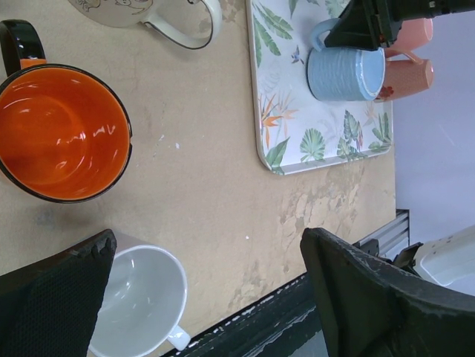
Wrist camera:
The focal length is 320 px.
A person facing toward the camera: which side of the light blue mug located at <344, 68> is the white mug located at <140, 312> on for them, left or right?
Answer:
right
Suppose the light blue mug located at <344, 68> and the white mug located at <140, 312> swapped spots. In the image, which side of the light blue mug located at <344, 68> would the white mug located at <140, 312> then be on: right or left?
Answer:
right
